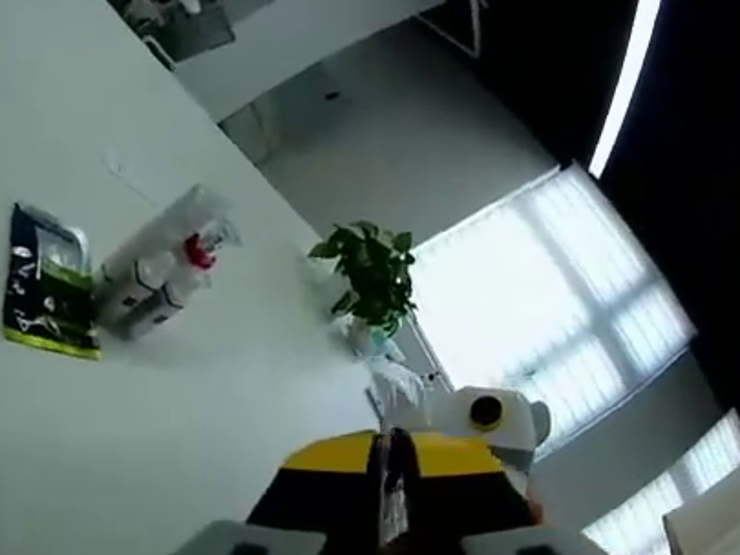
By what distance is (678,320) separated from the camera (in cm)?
214.6

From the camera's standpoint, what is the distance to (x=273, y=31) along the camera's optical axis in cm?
234.3

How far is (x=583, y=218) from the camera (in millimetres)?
2569

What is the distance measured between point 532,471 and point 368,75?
11.784ft

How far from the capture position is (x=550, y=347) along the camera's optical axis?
2392mm

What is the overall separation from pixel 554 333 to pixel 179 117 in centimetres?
248.0

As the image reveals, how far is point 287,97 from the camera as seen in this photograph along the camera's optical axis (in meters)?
3.448

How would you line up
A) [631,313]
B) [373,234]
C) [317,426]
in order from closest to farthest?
[317,426], [373,234], [631,313]

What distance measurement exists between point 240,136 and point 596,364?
3535 mm

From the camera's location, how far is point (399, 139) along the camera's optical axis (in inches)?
120.27

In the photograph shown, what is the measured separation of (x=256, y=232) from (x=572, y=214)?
2.441m

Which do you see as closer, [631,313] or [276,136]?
[631,313]

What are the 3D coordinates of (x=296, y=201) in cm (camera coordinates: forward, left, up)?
(308.7, 60.3, 61.7)

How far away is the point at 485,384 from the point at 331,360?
171.0 cm

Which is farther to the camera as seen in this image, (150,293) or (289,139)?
(289,139)

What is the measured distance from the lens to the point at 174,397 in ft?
1.292

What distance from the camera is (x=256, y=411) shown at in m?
0.551

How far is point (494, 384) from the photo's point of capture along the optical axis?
242.9cm

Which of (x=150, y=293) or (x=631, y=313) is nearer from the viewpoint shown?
(x=150, y=293)

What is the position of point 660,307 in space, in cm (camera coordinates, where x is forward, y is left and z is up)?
(221.5, -210.0, -24.4)

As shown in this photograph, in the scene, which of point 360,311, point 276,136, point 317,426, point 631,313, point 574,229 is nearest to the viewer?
point 317,426

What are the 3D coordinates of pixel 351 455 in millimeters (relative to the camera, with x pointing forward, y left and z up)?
(98, 5, -49)

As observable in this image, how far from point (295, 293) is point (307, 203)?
82.96 inches
